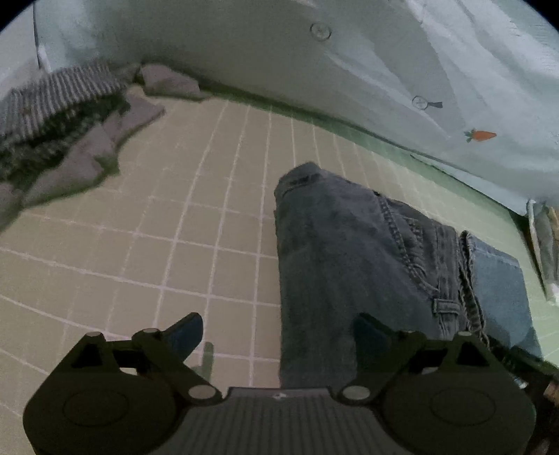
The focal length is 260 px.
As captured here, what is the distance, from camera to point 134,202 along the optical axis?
216mm

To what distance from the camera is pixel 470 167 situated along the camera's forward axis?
430 mm

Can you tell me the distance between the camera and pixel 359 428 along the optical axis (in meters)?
0.047

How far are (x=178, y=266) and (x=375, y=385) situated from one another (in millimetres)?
177

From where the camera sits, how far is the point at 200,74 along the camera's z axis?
34.6 cm

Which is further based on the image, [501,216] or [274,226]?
[501,216]

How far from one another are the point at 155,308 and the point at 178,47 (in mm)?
407

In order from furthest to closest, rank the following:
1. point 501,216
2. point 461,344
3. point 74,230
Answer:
1. point 501,216
2. point 74,230
3. point 461,344

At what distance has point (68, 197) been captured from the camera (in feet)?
0.637

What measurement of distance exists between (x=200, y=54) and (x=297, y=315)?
0.413 metres

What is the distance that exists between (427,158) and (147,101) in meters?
0.513

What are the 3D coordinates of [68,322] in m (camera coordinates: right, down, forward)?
(-0.160, 0.049, 0.144)

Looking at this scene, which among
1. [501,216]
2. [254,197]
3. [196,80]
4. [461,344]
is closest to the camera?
[461,344]

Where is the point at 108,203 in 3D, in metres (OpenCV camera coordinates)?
(-0.164, -0.051, 0.207)

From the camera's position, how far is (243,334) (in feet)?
0.613

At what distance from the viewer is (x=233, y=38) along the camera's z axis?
0.281m

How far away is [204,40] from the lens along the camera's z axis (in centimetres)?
28.6

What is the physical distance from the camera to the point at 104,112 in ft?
0.748

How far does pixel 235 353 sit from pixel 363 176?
293mm

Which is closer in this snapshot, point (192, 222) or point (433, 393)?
point (433, 393)

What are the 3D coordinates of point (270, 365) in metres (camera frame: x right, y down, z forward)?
(-0.008, 0.078, 0.180)

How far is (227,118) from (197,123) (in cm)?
4.7
